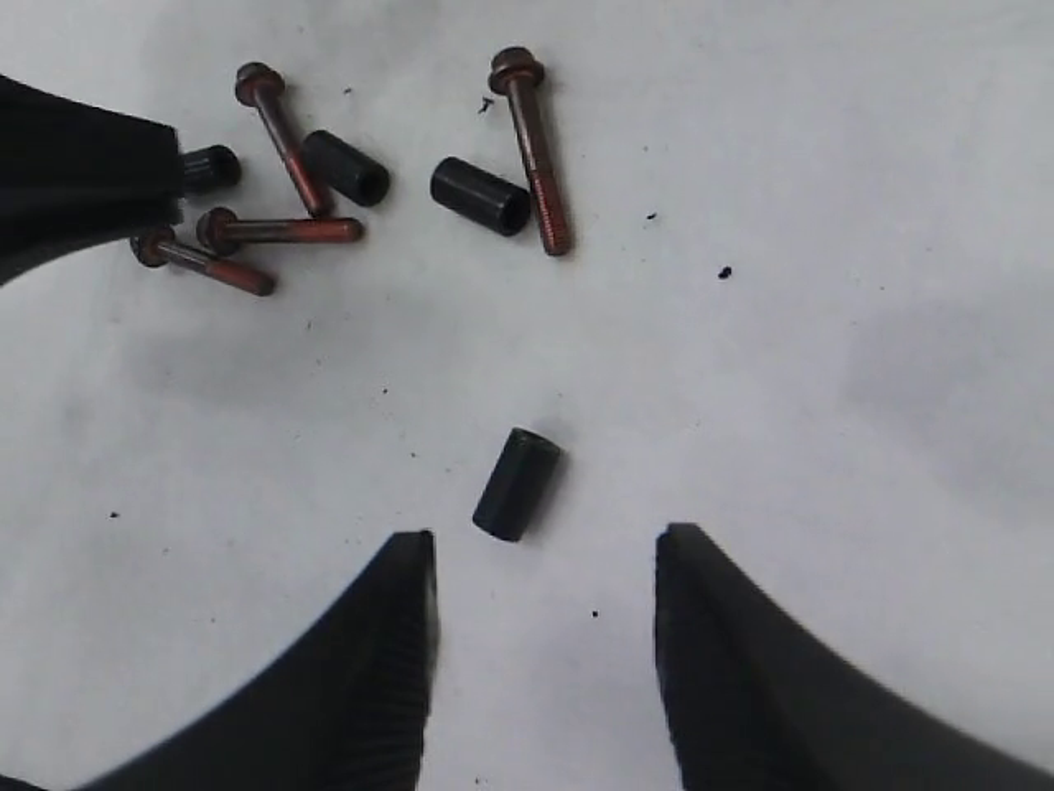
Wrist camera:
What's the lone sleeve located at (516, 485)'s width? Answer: 2.1 cm
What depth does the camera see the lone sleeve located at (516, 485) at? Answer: 26.0 cm
